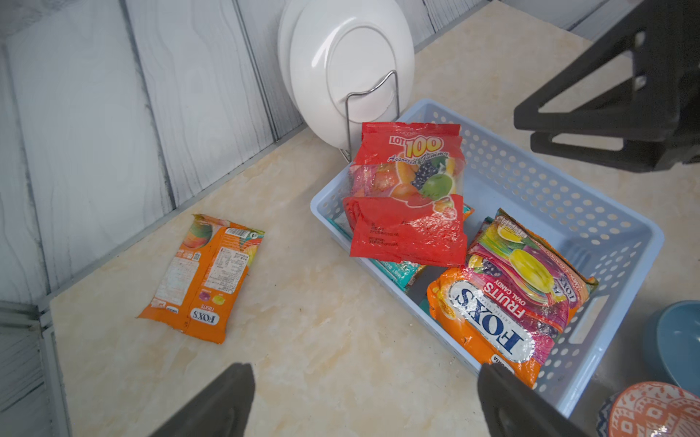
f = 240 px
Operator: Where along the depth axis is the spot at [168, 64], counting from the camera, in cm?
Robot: It's about 32.7 cm away.
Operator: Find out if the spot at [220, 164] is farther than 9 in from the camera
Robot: yes
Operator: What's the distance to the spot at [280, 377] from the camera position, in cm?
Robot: 31.7 cm.
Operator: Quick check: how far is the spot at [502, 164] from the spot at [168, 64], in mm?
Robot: My estimate is 481 mm.
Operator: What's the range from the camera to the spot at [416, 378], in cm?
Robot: Somewhere near 30.4 cm.
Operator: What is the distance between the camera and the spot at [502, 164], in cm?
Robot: Roughly 35.9 cm from the viewpoint.
